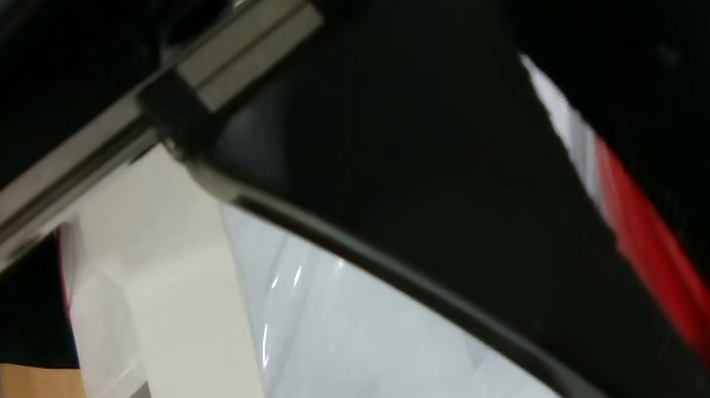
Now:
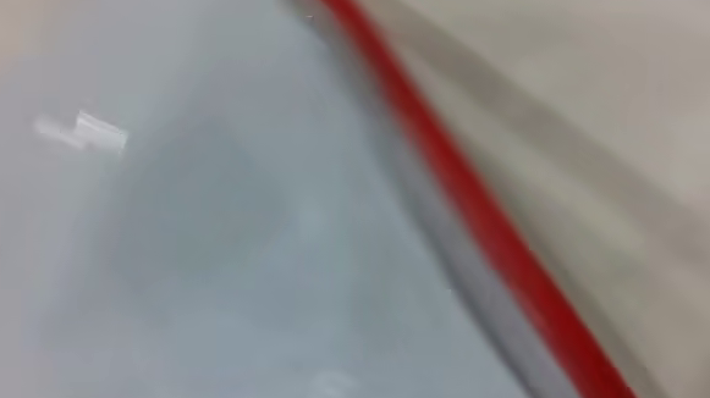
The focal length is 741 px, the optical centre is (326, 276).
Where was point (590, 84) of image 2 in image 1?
out of view
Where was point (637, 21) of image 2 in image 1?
out of view
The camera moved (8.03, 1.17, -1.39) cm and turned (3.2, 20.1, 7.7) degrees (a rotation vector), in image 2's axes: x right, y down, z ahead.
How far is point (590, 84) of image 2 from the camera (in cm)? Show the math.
Match in image 1: out of view, so can't triangulate
Estimated depth ≈ 19.9 cm
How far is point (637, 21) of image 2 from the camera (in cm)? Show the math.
Match in image 1: out of view, so can't triangulate
Estimated depth ≈ 19.7 cm
